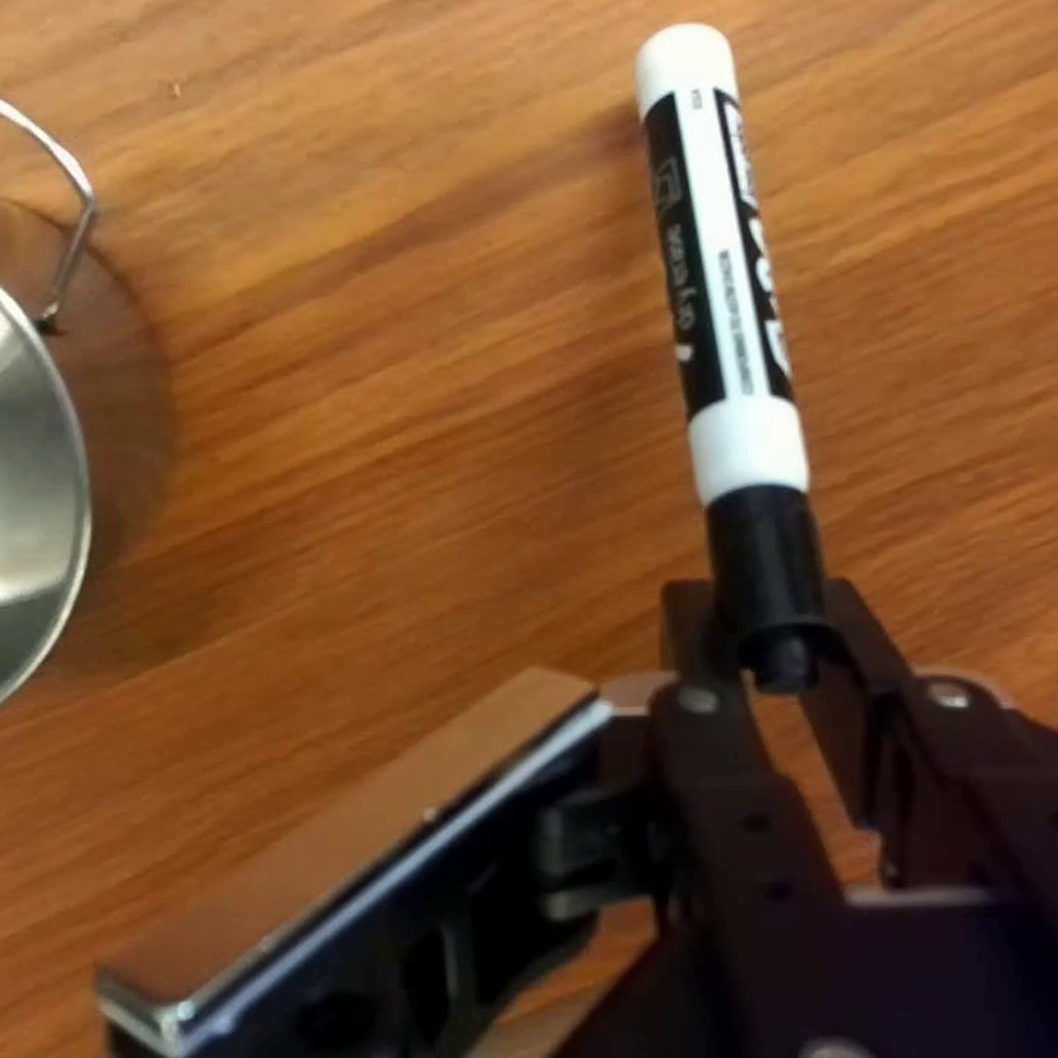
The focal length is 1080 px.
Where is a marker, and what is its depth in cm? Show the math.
Location: (720, 288)
Edges: (677, 368), (785, 350)
Size in the image = sqrt((785 - 677)^2 + (368 - 350)^2) = 109 px
True size ≈ 1.7 cm
Distance = focal length * true size / size in the image = 1080 * 1.7 / 109 = 16.8 cm
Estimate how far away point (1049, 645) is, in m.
0.278
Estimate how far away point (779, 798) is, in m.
0.103
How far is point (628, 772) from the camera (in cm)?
11.6
